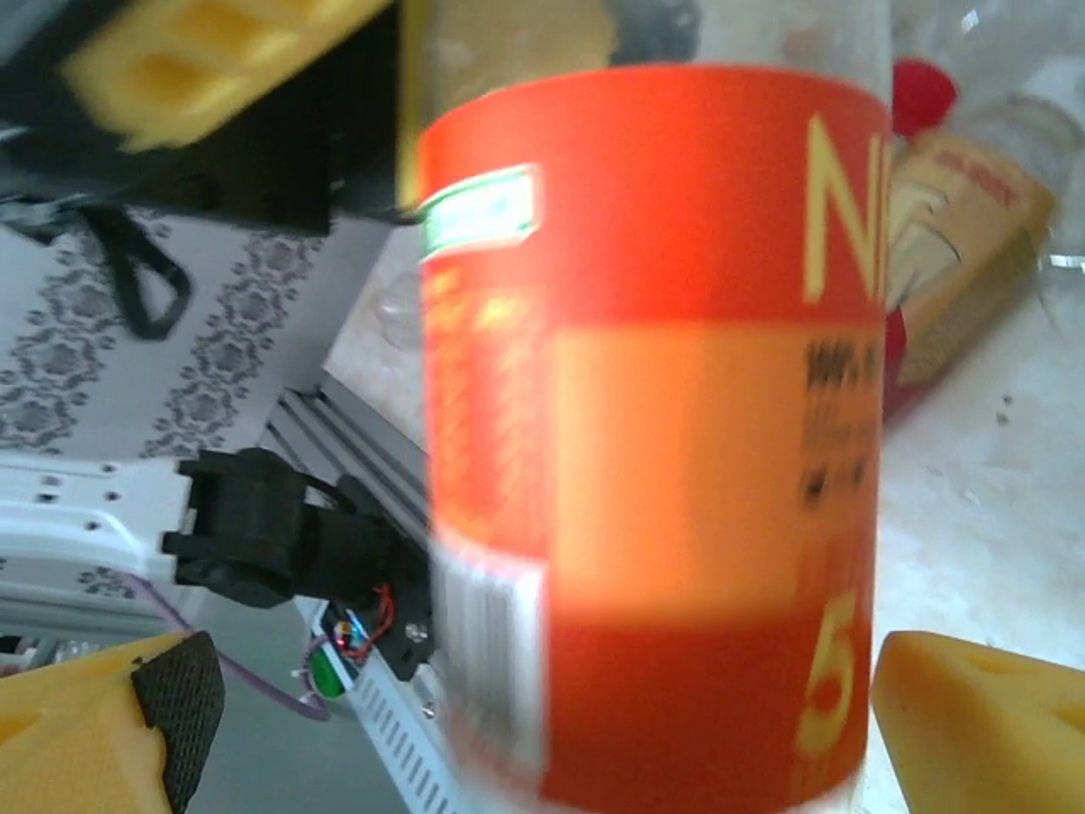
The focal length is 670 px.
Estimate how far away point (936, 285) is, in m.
0.231
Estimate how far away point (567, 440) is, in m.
0.065
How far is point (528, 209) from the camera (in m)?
0.064
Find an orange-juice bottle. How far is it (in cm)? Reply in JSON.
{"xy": [653, 177], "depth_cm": 6.0}
